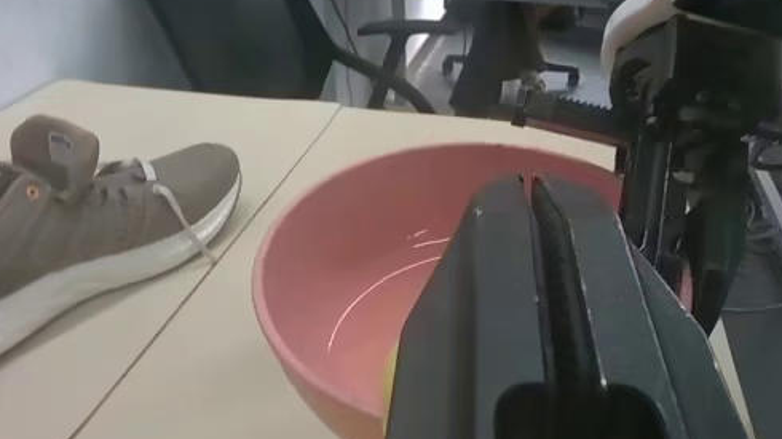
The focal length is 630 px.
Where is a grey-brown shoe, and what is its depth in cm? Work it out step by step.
Pixel: (88, 225)
Edges: (32, 116), (118, 288)
Size in pixels = √((118 − 32)² + (288 − 116)²) = 192 px
Actual size ≈ 12.9 cm
Depth = focal length × actual size ÷ size in pixels = 630 × 12.9 ÷ 192 = 42.3 cm
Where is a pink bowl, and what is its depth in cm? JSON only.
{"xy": [332, 299], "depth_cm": 25.0}
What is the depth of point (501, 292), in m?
0.065
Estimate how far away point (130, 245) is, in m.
0.439
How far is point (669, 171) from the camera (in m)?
0.201
